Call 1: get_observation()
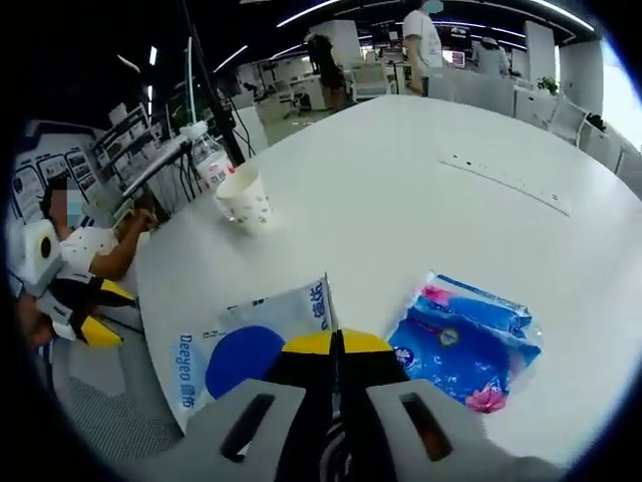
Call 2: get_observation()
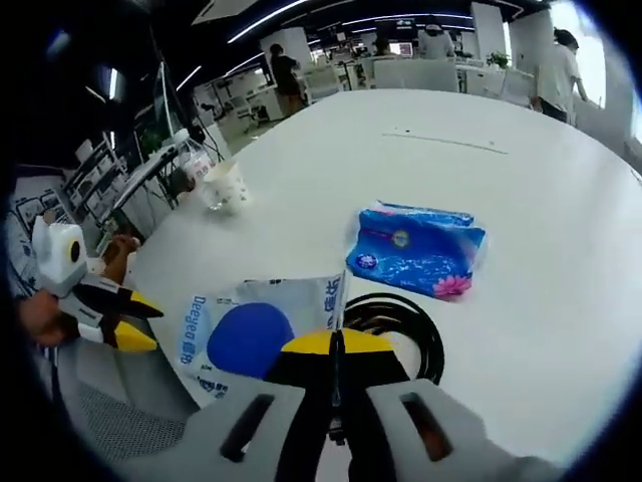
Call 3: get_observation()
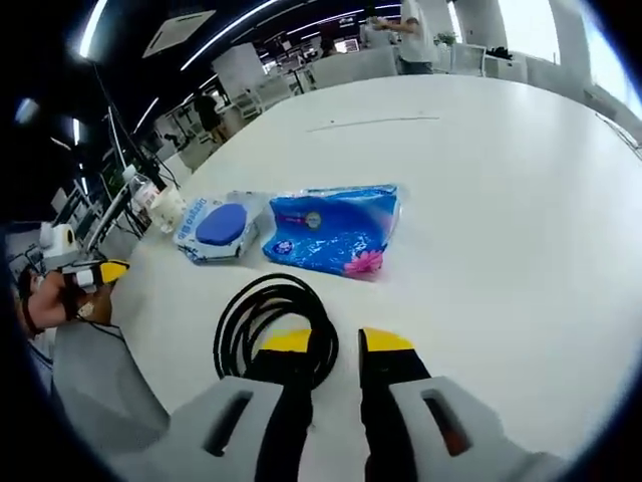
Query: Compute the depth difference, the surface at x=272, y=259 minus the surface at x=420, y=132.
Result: -9.2 cm.
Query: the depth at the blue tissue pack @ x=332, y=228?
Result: 20.8 cm.
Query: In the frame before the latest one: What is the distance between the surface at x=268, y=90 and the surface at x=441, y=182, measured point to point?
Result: 435.2 cm.
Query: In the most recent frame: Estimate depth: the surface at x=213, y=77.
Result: 321.5 cm.
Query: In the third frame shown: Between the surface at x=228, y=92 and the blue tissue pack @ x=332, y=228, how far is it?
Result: 489.1 cm.
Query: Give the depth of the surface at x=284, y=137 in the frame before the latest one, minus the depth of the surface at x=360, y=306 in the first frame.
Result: 38.6 cm.
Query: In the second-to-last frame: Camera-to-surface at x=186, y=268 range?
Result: 28.9 cm.
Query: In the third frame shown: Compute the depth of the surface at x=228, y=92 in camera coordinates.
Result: 337.6 cm.
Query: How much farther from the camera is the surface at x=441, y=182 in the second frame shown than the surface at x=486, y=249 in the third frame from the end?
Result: 7.7 cm.
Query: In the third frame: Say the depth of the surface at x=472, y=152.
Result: 23.7 cm.
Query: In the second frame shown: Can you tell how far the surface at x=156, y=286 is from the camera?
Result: 27.9 cm.
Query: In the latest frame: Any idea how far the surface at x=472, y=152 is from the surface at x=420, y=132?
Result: 10.4 cm.
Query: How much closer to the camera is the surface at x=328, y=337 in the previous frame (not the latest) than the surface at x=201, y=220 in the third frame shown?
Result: 22.5 cm.
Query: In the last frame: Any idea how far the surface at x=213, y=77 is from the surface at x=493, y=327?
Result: 548.9 cm.
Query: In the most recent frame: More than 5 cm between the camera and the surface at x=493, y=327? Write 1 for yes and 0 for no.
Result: 1
